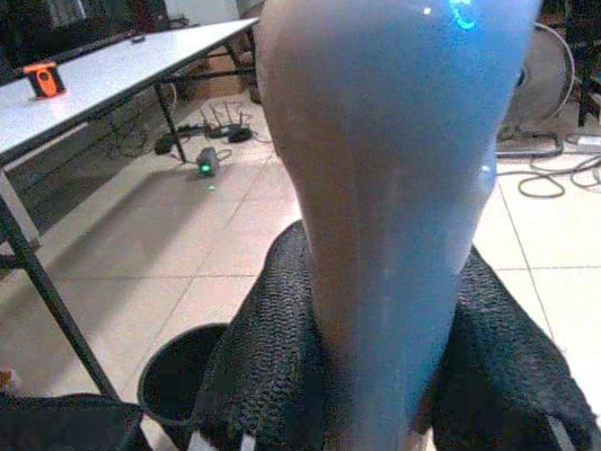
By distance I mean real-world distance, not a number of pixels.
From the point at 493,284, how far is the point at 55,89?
4.530 feet

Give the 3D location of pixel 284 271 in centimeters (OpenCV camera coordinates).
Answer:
(-0.2, 0.7, 7.2)

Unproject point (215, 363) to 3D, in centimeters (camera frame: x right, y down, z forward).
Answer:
(-1.2, 1.9, 6.5)

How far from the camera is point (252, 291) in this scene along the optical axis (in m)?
0.072

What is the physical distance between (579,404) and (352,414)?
1.19 inches

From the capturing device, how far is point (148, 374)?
0.923m

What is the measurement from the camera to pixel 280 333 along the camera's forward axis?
0.063 metres

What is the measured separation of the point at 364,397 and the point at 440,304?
1.8 centimetres

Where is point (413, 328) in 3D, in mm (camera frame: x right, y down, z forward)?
(15, 14, 60)

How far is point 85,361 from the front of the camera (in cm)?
106.8

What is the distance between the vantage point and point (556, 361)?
0.062 meters

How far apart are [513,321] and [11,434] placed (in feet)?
3.560

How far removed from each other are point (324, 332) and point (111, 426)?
3.055 ft

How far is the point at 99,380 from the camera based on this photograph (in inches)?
43.22

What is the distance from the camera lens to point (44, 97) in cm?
123.3

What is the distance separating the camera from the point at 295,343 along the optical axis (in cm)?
6.2

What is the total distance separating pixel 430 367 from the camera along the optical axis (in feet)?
0.205

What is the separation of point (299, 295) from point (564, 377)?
0.121 ft
